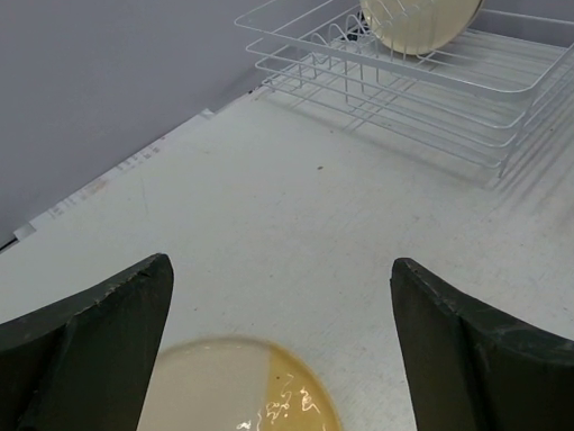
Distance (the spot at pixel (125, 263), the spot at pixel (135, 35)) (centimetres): 30.5
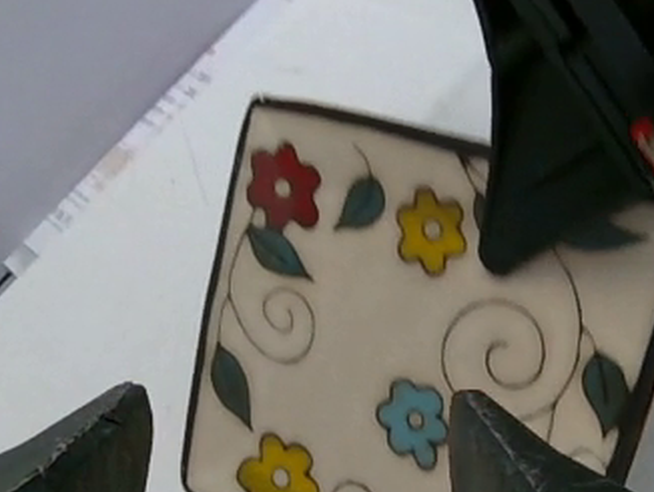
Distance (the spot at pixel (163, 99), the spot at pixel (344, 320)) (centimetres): 36.4
